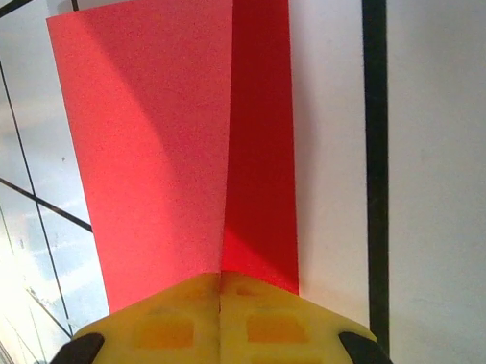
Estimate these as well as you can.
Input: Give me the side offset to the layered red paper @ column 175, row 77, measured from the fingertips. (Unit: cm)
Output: left 1.1
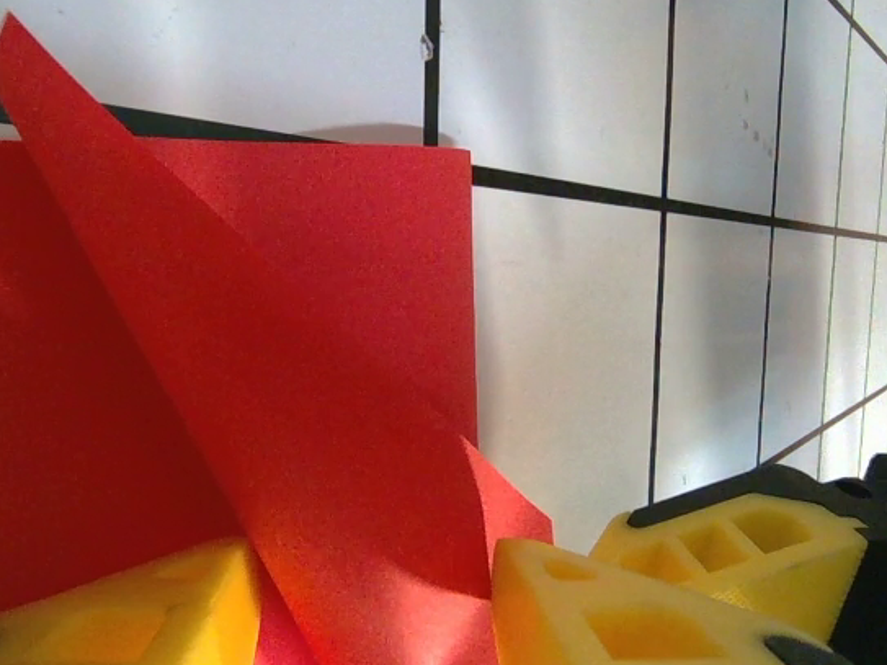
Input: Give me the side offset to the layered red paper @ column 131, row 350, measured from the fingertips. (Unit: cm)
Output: left 3.1
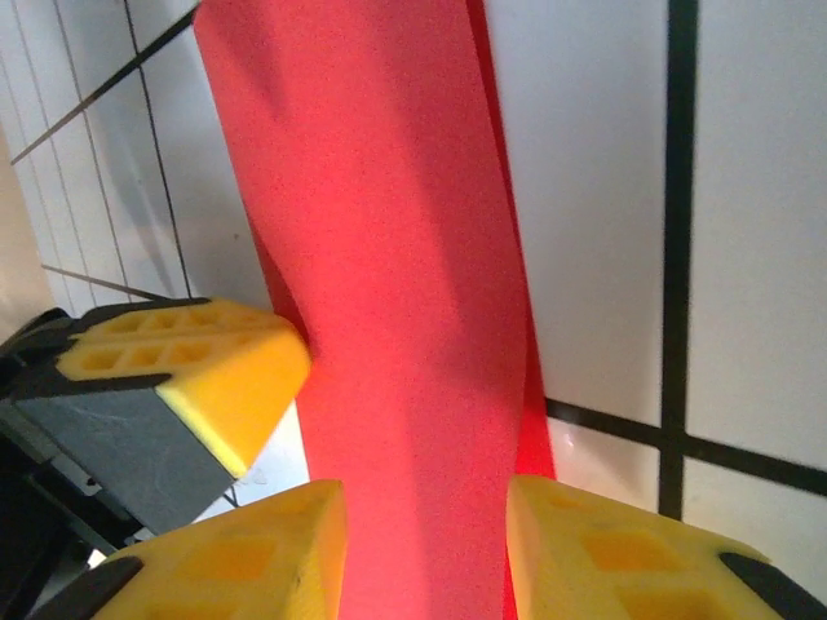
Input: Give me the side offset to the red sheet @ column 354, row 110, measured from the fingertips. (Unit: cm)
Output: left 1.5
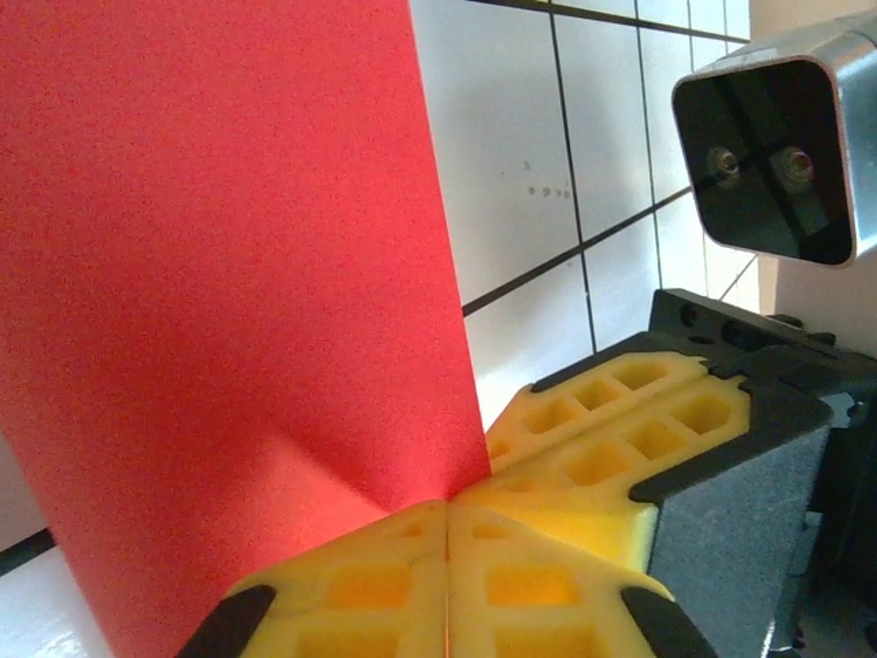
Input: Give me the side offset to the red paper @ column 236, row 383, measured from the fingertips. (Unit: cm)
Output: left 3.3
